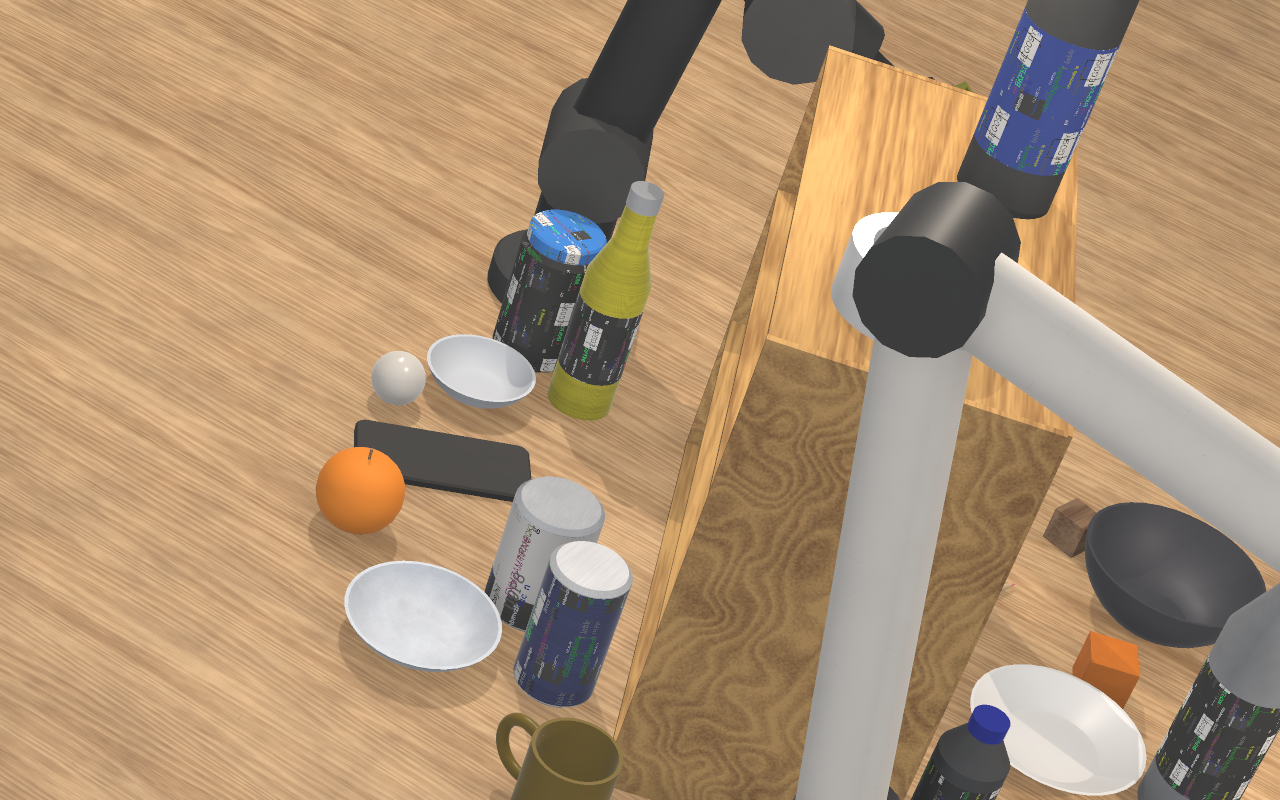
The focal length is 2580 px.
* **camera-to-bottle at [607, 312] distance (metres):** 2.28
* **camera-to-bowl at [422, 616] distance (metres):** 2.06
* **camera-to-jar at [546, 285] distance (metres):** 2.33
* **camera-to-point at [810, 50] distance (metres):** 2.25
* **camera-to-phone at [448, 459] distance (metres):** 2.23
